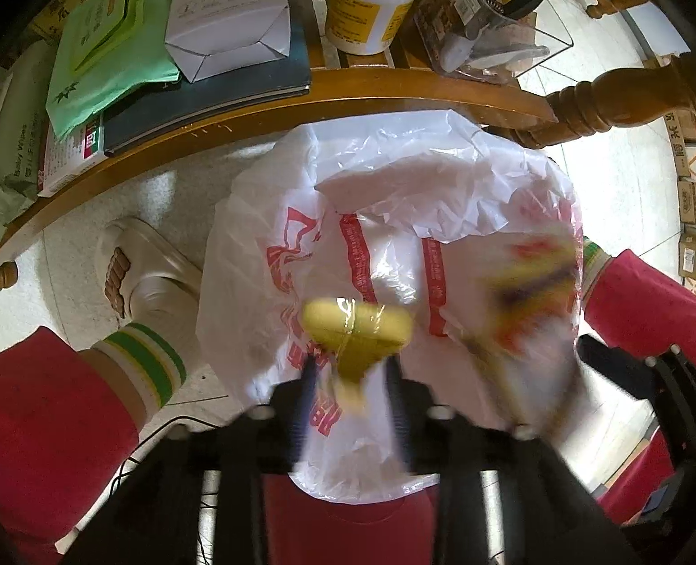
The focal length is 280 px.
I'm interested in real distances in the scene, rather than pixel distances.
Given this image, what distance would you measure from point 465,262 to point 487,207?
89 mm

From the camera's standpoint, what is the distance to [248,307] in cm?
11.6

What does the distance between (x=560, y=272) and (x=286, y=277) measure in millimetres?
196

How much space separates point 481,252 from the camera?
0.814 feet

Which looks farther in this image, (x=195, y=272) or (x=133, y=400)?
(x=195, y=272)

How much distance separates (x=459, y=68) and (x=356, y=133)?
0.133 meters

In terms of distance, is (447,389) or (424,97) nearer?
(424,97)

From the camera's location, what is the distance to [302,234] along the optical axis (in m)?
0.166

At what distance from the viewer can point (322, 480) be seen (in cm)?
14.8

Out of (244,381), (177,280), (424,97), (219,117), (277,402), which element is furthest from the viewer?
(177,280)

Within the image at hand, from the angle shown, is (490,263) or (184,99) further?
(490,263)

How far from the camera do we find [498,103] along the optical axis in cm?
16.9

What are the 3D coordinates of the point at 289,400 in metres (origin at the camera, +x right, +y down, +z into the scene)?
(-0.019, 0.039, 0.084)

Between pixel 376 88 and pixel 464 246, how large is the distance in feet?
0.590

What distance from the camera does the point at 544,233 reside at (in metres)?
0.167

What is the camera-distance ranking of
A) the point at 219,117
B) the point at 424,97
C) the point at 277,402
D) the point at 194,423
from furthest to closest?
the point at 194,423
the point at 424,97
the point at 219,117
the point at 277,402

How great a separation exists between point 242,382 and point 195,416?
0.347 m

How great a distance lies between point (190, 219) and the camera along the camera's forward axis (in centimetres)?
30.2

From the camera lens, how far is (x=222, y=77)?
12.1cm

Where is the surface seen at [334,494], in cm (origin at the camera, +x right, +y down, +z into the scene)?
(-1.0, 14.1, 14.5)

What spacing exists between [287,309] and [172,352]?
0.141 m

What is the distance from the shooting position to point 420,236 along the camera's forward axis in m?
0.287

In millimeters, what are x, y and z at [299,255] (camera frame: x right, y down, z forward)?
(-32, -18, 182)
